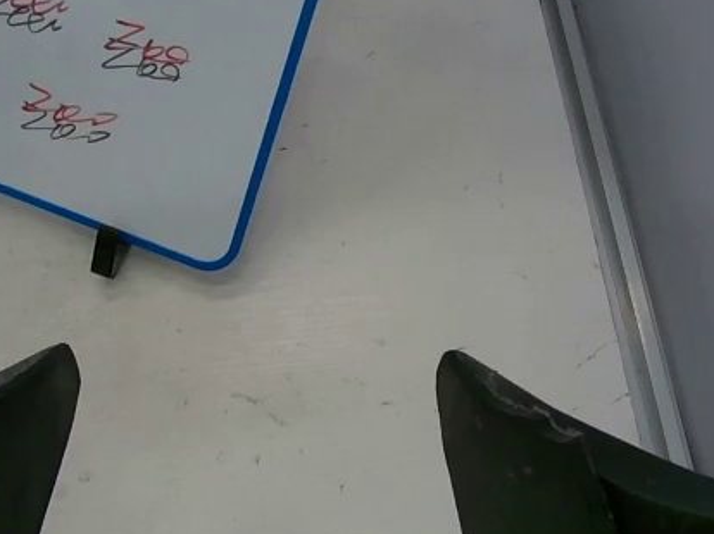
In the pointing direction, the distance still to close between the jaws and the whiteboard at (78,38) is 24.7 cm.
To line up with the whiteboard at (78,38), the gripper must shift left.
